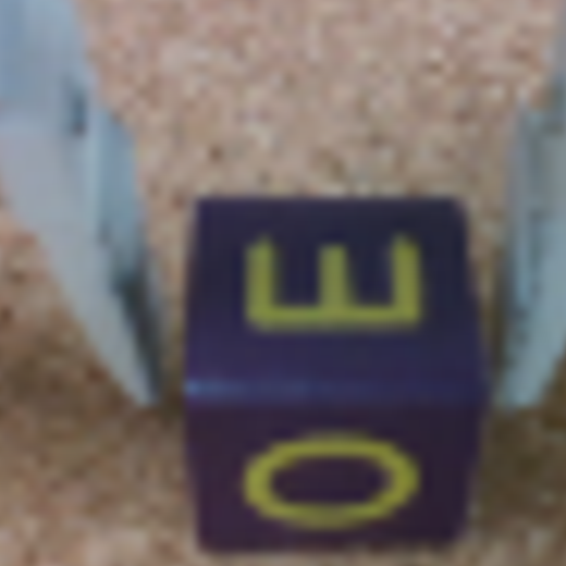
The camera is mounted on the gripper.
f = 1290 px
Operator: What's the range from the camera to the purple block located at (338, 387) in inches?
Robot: 5.8 inches
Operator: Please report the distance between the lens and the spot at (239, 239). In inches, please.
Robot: 6.4 inches
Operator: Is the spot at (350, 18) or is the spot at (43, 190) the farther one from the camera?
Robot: the spot at (350, 18)
